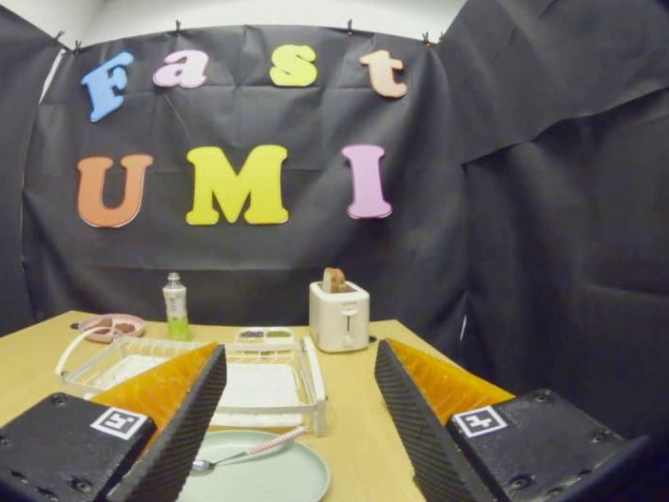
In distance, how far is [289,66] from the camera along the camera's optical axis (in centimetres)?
99.9

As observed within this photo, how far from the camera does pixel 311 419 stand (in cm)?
38.7

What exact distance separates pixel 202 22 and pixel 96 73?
55.5cm

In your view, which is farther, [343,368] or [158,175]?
[158,175]

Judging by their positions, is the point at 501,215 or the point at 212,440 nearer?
the point at 212,440

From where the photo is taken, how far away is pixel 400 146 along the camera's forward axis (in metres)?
1.081

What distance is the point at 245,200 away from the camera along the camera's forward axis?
38.70 inches

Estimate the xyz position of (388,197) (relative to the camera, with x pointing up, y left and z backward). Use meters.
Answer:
(0.221, -0.199, -1.094)

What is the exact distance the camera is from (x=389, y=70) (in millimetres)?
1092

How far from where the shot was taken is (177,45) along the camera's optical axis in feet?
2.842

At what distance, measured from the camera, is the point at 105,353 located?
1.422ft

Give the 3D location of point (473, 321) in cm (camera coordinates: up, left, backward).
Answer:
(-32.0, -54.2, -107.2)

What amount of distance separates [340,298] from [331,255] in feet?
1.184

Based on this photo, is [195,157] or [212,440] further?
[195,157]

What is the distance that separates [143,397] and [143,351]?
64.7 cm

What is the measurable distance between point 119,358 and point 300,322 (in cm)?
62.5

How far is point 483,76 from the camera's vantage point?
0.863 meters
